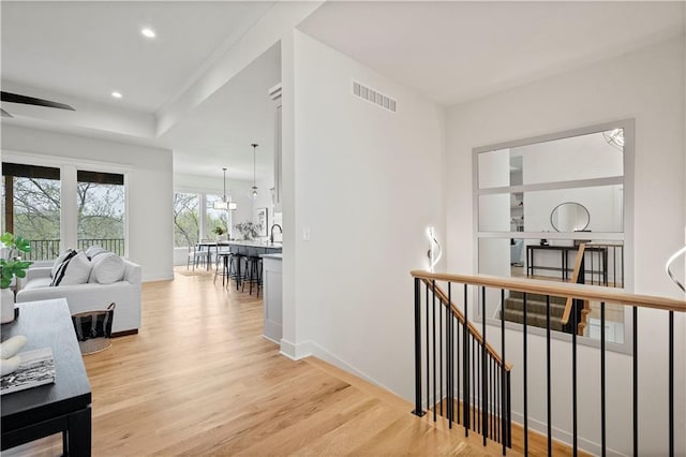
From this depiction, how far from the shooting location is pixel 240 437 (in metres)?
1.81

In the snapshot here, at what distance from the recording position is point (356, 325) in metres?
3.39

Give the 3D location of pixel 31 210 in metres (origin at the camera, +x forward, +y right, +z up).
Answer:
(5.77, -5.37, 0.30)

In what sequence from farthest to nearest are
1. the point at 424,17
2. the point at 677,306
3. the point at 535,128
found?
the point at 535,128 > the point at 424,17 > the point at 677,306

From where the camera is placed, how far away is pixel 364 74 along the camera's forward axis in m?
3.61

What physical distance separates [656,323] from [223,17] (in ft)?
17.2

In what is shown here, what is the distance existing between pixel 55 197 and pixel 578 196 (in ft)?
26.8

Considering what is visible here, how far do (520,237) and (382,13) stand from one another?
10.3 ft

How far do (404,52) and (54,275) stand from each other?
472 centimetres

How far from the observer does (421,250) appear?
442 cm

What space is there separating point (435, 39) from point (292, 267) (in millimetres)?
2526

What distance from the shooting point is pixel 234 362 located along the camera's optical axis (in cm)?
281

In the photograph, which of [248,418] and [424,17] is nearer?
[248,418]

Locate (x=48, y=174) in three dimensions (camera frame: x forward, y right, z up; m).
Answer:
(5.92, -5.20, 0.96)

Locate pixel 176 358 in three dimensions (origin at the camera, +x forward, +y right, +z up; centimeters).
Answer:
(290, -144, -113)

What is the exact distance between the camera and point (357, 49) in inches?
130

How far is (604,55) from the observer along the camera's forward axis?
11.5ft

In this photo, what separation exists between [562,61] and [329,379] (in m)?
4.02

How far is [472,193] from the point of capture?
15.6ft

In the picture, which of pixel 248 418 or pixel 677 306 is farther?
pixel 248 418

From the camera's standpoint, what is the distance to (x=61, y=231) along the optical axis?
19.7 ft

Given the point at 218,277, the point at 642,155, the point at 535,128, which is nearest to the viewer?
the point at 642,155

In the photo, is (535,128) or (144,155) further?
(144,155)
